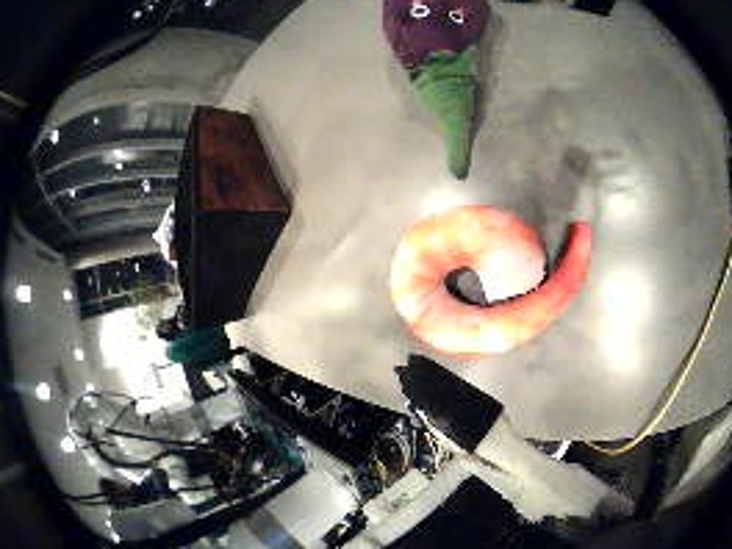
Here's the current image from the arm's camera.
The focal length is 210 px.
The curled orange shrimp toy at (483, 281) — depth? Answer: Relative to the camera, the curled orange shrimp toy at (483, 281) sits at a depth of 5 inches.
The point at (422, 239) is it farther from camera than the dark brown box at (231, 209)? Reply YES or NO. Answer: NO
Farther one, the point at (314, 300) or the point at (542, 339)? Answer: Between the point at (542, 339) and the point at (314, 300), the one that lies farther from the camera is the point at (314, 300).
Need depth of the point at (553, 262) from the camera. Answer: The range from the camera to the point at (553, 262) is 5 inches.
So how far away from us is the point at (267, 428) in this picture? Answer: The distance between the lens and the point at (267, 428) is 16 inches.
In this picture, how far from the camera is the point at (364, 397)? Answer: From the lens, the point at (364, 397) is about 10 inches away.
